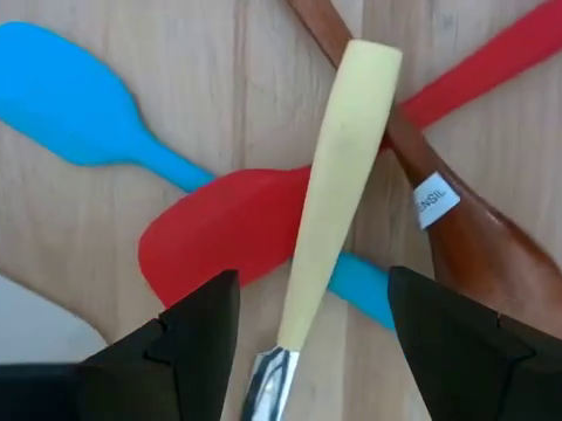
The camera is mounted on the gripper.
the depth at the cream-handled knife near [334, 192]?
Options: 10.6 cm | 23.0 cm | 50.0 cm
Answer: 10.6 cm
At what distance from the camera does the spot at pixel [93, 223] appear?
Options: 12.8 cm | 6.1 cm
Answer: 12.8 cm
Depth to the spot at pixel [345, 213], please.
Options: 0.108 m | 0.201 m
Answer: 0.108 m
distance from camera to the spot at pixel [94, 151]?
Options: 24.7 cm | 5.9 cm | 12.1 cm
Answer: 12.1 cm
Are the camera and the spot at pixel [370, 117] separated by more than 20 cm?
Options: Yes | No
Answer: No
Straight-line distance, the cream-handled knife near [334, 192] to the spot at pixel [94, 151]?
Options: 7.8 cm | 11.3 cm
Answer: 7.8 cm
